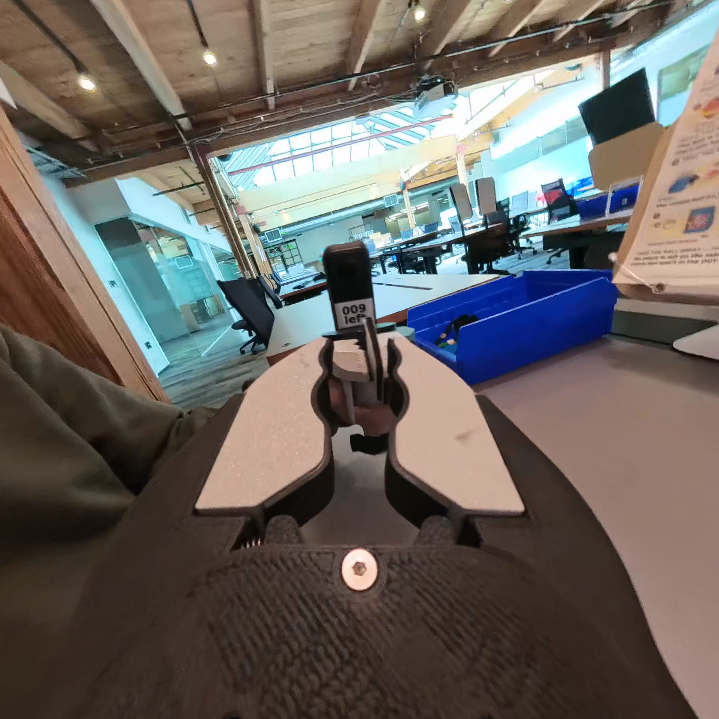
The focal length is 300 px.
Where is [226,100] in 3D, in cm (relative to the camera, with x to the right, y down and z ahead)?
(-187.9, -365.4, 425.7)

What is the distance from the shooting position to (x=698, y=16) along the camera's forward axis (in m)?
4.265

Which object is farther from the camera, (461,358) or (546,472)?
(461,358)

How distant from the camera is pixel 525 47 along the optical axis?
485.3 cm

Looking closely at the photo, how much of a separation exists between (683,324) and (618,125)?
166.3 centimetres

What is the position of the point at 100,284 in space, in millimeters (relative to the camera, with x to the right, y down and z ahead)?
(-665, -193, 774)

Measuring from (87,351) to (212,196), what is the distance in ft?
16.249

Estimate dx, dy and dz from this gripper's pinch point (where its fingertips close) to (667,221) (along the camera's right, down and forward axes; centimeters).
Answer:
(37.0, -15.8, 21.8)

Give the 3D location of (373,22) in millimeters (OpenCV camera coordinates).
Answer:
(151, -3727, 3334)

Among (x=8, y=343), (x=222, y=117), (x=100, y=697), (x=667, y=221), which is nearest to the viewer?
(x=100, y=697)

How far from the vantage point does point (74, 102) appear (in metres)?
3.459

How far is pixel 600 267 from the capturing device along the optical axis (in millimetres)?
2466

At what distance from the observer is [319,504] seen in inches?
2.98

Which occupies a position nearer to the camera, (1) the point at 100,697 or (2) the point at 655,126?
(1) the point at 100,697

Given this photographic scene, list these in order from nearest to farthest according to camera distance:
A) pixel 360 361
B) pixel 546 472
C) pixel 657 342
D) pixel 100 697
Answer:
pixel 100 697 → pixel 546 472 → pixel 360 361 → pixel 657 342

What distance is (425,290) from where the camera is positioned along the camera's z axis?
106.3 cm

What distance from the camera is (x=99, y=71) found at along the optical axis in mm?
3172

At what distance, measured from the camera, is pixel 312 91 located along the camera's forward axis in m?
4.428

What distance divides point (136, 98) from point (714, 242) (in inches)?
217.13

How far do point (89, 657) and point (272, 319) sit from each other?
5.438 feet

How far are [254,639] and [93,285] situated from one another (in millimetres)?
974

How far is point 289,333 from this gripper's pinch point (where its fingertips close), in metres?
0.962

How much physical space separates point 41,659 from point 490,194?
3.563 m

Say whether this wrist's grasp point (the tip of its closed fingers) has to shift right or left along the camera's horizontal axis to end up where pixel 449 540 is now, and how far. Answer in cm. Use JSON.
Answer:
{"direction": "right", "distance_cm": 1.7}

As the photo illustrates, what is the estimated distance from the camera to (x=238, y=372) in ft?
12.076

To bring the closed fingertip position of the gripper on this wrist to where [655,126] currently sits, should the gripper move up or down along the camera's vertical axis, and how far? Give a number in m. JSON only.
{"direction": "up", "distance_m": 1.045}

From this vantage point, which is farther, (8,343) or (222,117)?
(222,117)
